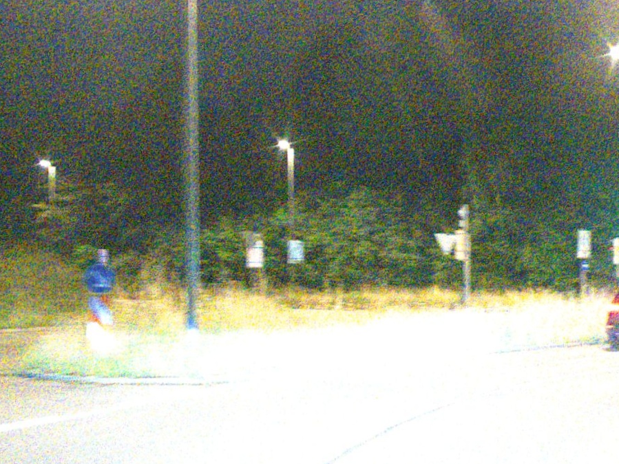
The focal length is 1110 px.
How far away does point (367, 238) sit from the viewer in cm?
7512

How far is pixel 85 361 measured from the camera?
52.4ft

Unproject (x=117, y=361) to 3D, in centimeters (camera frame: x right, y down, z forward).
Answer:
(-269, 175, 1596)

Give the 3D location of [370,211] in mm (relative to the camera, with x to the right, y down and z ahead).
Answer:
(4203, -1310, 76182)

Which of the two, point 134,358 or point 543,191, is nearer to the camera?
point 134,358

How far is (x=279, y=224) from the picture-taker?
3144 inches

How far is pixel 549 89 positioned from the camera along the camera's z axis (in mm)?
77815

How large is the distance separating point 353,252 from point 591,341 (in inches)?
1933

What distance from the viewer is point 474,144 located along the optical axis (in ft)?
220

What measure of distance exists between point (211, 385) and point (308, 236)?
208 ft

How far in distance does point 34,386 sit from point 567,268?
53.8 meters

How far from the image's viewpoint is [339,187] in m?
80.4

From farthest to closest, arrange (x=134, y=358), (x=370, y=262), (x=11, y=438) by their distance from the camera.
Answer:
(x=370, y=262) > (x=134, y=358) > (x=11, y=438)

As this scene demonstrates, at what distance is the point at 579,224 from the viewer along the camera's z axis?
218ft

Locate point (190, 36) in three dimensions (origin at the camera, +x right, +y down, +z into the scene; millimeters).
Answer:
(-1757, -2787, 17092)

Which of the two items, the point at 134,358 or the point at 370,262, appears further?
the point at 370,262

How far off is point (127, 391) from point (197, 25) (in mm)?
5552

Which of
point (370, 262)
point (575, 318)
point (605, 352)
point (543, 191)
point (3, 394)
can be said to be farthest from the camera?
point (370, 262)

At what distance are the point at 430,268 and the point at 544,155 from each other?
1021cm

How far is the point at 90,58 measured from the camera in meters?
16.4

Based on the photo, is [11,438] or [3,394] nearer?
[11,438]

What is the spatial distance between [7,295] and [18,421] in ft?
78.9

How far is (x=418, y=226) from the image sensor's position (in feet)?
240
